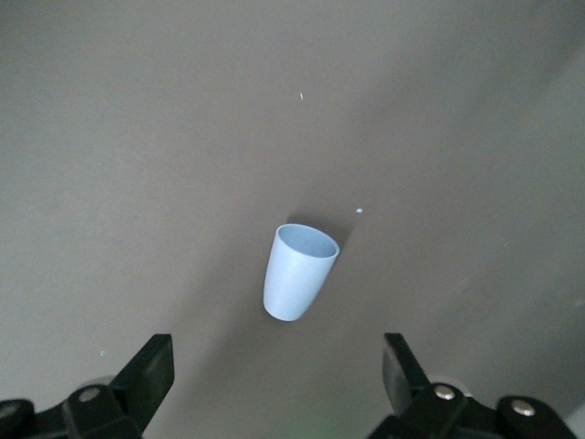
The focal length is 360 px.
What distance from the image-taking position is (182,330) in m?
0.510

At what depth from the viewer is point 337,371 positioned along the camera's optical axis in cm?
55.6

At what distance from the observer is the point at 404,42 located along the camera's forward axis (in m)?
0.402

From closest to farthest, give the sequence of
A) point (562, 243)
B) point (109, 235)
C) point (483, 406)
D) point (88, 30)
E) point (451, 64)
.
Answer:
1. point (483, 406)
2. point (88, 30)
3. point (451, 64)
4. point (109, 235)
5. point (562, 243)

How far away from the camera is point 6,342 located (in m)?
0.494

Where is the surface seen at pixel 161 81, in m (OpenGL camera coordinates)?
(-0.145, 0.153, -0.396)

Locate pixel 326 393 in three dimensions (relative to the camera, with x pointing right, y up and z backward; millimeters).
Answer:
(55, -279, -571)

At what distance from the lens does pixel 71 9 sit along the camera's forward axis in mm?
367

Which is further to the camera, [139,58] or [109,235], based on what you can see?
[109,235]

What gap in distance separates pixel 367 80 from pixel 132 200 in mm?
317

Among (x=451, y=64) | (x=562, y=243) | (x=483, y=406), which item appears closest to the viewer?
(x=483, y=406)

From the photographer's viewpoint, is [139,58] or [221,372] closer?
[139,58]

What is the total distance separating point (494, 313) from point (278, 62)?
47.5 cm

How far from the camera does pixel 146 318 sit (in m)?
0.499

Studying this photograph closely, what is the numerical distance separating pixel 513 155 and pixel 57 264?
0.604 metres

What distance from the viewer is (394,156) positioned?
0.447 m

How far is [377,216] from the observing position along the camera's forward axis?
0.473m

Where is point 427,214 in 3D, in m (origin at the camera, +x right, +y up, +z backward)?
(0.181, 0.006, -0.477)

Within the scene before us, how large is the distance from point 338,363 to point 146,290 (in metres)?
0.305

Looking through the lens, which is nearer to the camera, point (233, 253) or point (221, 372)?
point (233, 253)

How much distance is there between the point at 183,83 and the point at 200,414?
1.613ft

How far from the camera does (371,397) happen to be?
1.905 ft

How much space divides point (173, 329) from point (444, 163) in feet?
1.415
